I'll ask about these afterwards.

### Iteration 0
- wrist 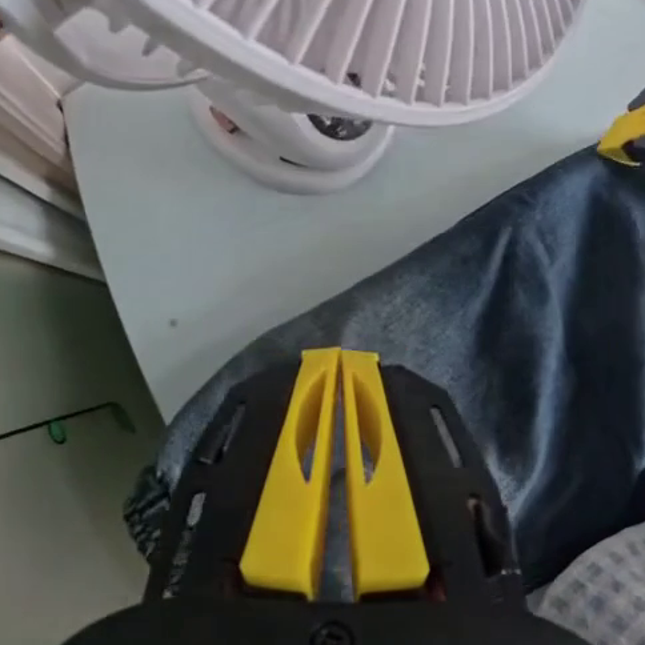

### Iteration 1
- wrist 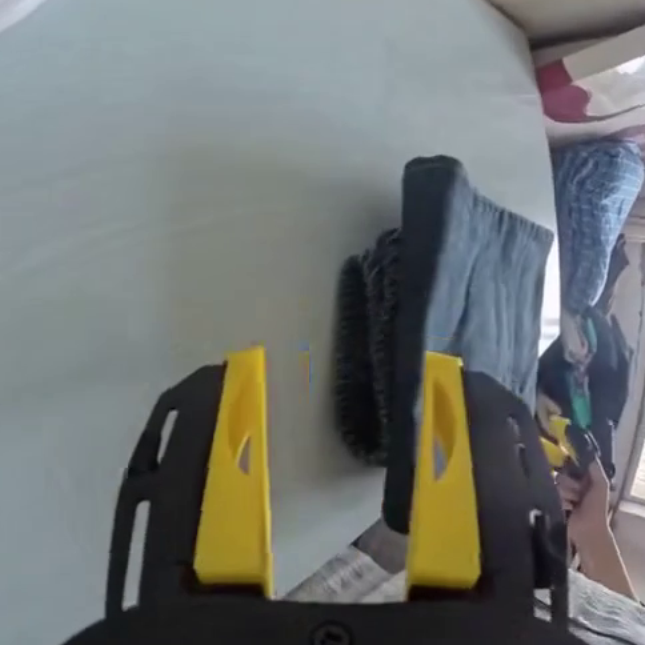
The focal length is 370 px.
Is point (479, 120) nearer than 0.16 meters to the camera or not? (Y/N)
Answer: N.
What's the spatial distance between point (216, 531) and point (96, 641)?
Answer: Approximately 0.031 meters.
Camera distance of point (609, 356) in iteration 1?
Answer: Approximately 0.890 meters.
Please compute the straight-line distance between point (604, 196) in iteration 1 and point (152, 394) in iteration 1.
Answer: Approximately 1.236 meters.
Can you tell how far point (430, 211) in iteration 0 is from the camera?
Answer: Approximately 0.262 meters.
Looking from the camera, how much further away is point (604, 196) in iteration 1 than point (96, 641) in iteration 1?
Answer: Approximately 0.844 meters.
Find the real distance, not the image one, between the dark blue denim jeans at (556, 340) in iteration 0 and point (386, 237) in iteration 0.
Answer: Approximately 0.138 meters.
